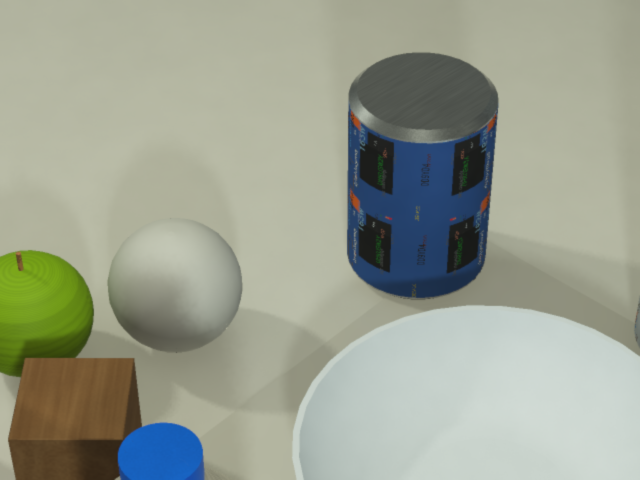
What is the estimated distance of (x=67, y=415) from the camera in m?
0.690

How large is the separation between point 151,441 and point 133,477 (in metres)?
0.017

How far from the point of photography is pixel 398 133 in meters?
0.749

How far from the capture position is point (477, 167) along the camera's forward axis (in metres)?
0.771

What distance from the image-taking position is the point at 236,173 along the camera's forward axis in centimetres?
90.2

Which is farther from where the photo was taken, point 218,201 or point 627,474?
point 218,201

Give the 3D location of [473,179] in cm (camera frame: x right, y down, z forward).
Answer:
(7.6, -3.0, 77.4)

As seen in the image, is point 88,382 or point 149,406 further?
point 149,406

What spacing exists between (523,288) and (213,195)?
185mm

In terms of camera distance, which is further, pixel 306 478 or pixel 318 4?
pixel 318 4

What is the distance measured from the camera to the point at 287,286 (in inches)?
32.63

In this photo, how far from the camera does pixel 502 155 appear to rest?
91.4 centimetres

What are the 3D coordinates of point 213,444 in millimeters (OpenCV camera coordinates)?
(-50, 97, 743)

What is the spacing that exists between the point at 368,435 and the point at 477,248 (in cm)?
13.2

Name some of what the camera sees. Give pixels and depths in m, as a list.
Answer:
- ball [175, 285]: 0.747 m
- block [73, 418]: 0.688 m

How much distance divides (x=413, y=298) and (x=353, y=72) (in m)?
0.215

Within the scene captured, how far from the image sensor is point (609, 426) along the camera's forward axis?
28.73 inches

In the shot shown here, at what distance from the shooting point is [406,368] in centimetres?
74.9
